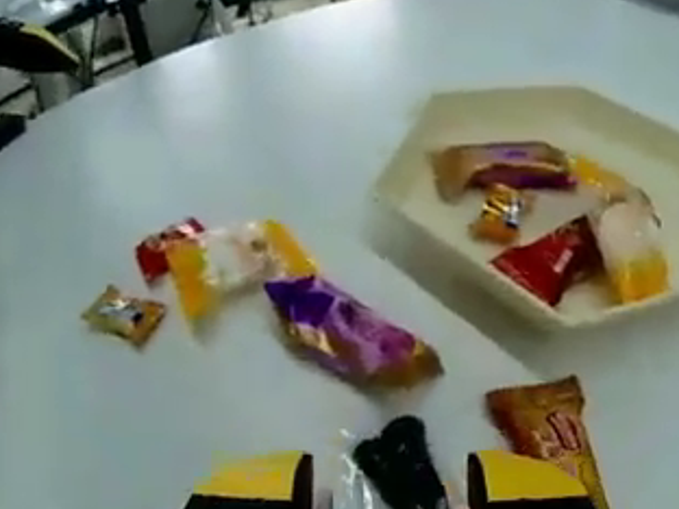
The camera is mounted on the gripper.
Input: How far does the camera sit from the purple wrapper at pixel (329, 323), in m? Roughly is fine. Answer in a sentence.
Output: The purple wrapper at pixel (329, 323) lies at roughly 0.17 m from the camera.
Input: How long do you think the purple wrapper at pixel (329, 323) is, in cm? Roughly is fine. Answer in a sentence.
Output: In real life, the purple wrapper at pixel (329, 323) is about 7 cm long.
